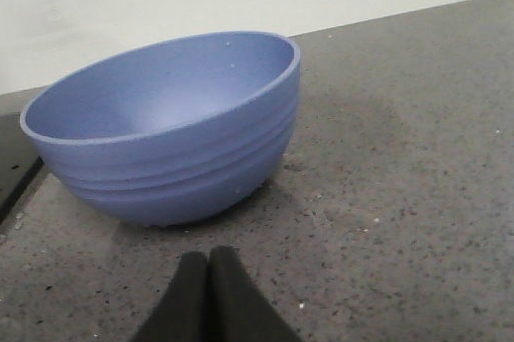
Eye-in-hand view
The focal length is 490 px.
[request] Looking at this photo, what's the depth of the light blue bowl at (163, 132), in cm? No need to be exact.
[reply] about 20 centimetres
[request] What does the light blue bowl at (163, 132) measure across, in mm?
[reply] about 121 millimetres
